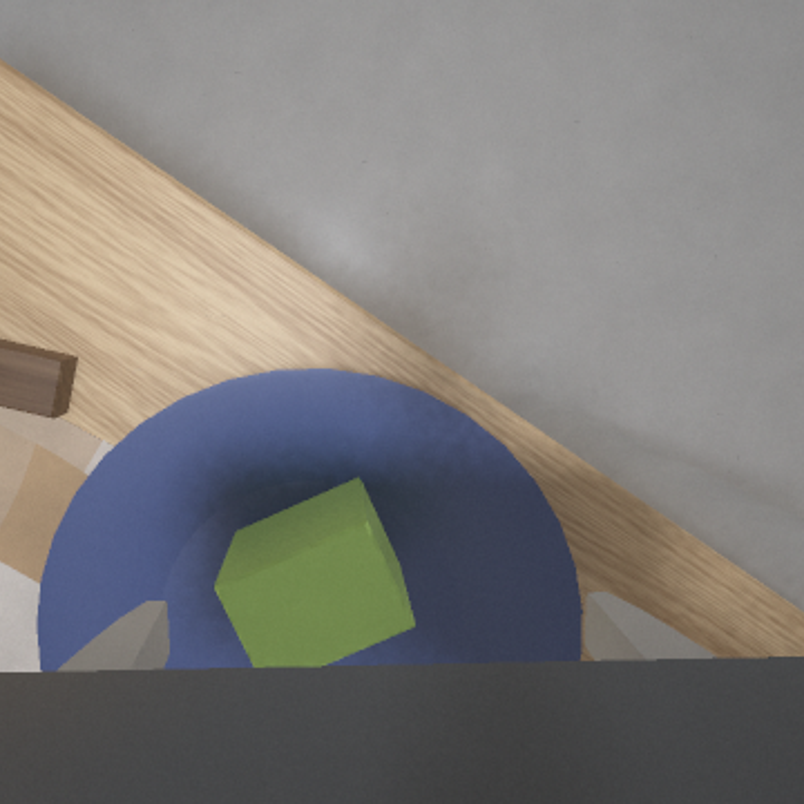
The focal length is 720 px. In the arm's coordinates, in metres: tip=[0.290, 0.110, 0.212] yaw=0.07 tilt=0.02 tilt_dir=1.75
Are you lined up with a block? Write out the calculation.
Block: at (313, 581)
Spot straight below the gripper: (354, 466)
Gap right in the image ≈ -0.018 m
Gap up in the image ≈ -0.027 m
Image right, in the arm's axes = (cos(yaw), sin(yaw)) = (cos(0.07), sin(0.07)) = (0.998, 0.070)
Image up, in the arm's axes = (-sin(yaw), cos(yaw)) = (-0.070, 0.998)
Move = gap right × image right + gap up × image up = -0.018 × (0.998, 0.070) + (-0.027) × (-0.070, 0.998) = (-0.016, -0.028) m
New position = tip + move = (0.290, 0.110) + (-0.016, -0.028) = (0.274, 0.082) m
Distance to move = √((-0.016)² + (-0.028)²) = 0.032 m
Lined up (within 0.02 m)? 0.032 ≥ 0.02, so no
